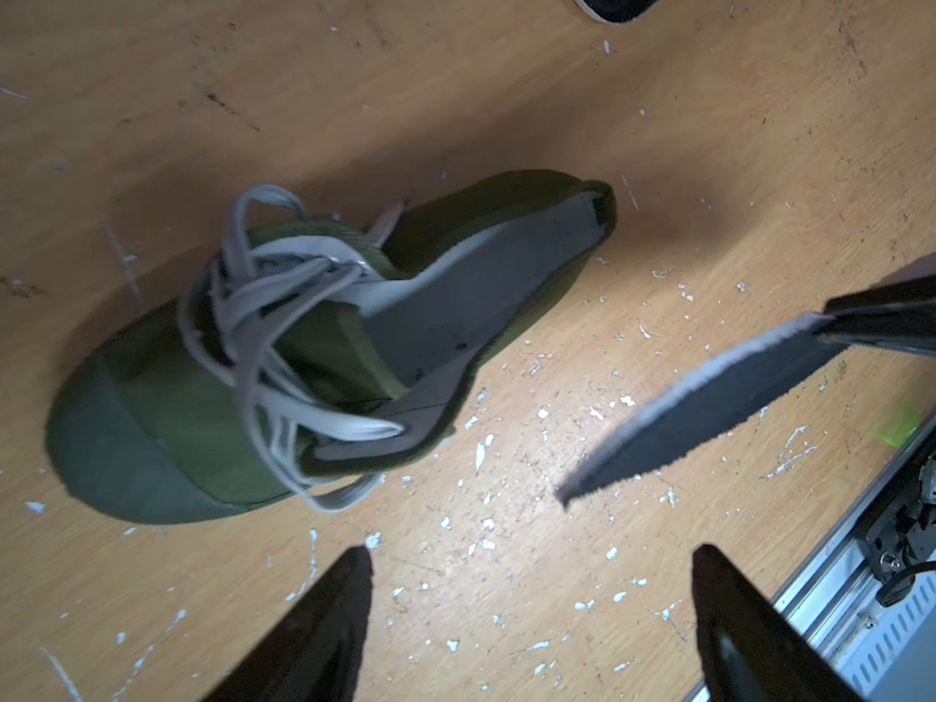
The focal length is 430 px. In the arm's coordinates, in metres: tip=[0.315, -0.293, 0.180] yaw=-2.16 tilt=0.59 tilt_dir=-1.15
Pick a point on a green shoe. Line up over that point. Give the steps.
Green shoe: at (290, 381)
Going straight down, the gripper lands at: (423, 418)
Error right in the image ≈ -0.058 m
Error up in the image ≈ 0.031 m
Image right, in the arm's axes = (cos(yaw), sin(yaw)) = (cos(-2.16), sin(-2.16)) = (-0.556, -0.831)
Image up, in the arm's axes = (-sin(yaw), cos(yaw)) = (0.831, -0.556)
Move = error right * image right + error up * image up = -0.058 * (-0.556, -0.831) + 0.031 * (0.831, -0.556) = (0.058, 0.031) m
Goal = tip + move = (0.315, -0.293) + (0.058, 0.031) = (0.373, -0.262) m
Length of the move = sqrt(0.058^2 + 0.031^2) = 0.066 m
Already lined up (within 0.02 m)? 0.066 >= 0.02, so no
